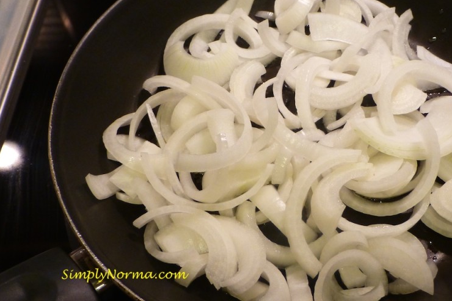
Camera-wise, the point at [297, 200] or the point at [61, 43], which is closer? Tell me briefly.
The point at [297, 200], it seems.

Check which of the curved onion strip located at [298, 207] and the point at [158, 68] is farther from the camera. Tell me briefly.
The point at [158, 68], I'd say.

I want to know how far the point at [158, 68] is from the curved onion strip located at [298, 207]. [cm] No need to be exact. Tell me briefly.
Roughly 14 cm.

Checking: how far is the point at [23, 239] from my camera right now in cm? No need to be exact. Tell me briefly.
Somewhere near 30 cm.

